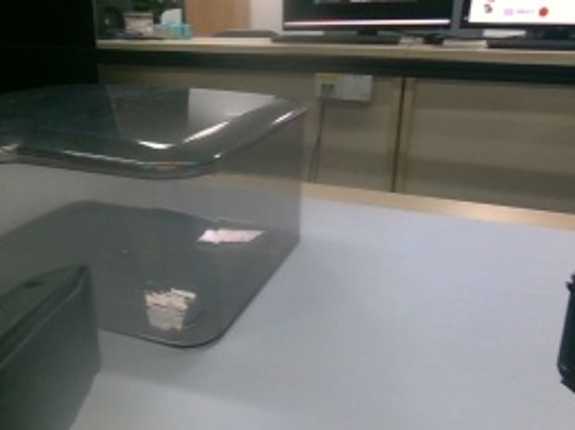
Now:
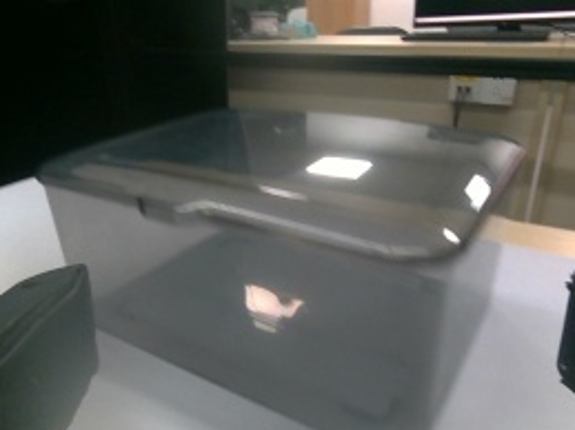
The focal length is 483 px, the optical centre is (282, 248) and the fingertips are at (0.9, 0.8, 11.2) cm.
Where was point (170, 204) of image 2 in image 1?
out of view
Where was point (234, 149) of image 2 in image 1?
[58, 112]
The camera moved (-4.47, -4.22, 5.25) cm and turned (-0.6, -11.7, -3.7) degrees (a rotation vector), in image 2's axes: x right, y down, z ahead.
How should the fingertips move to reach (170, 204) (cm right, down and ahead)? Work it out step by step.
Same point in image 1: out of view, so can't triangulate
Depth: about 21.5 cm
Right of the camera = (x - centre x) * depth / focal length = (170 - 282) * 21.5 / 483 = -5.0 cm
Down from the camera = (y - centre y) * depth / focal length = (204 - 248) * 21.5 / 483 = -2.0 cm
Offset = (right, down, depth) - fingertips = (-5.0, -2.0, 21.5) - (0.9, 0.8, 11.2) = (-5.9, -2.8, 10.3) cm
Is that point where the fingertips would close? no
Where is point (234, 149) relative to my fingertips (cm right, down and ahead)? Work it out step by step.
Same point in image 1: (58, 112)
Lens distortion: small
Corrected for the turn = (58, 112) rotated by (0.6, 11.7, 3.7) degrees = (177, 106)
Disparity in x = 177 - 234 = -57 px
Pixels from centre = 177 - 282 = -105 px
Depth = (focal length * move right - pixels from centre * move ahead) / disparity = (483 * (-4.47) - (-105) * 5.25) / (-57) = (-2159.01 - (-551.25)) / (-57) = -1607.76 / (-57) = 28.2 cm
Right of the camera = (x - centre x) * depth / focal length = (234 - 282) * 28.2 / 483 = -2.8 cm
Down from the camera = (y - centre y) * depth / focal length = (149 - 248) * 28.2 / 483 = -5.8 cm
Offset = (right, down, depth) - fingertips = (-2.8, -5.8, 28.2) - (0.9, 0.8, 11.2) = (-3.7, -6.6, 17.0) cm
Is that point where the fingertips would close? no
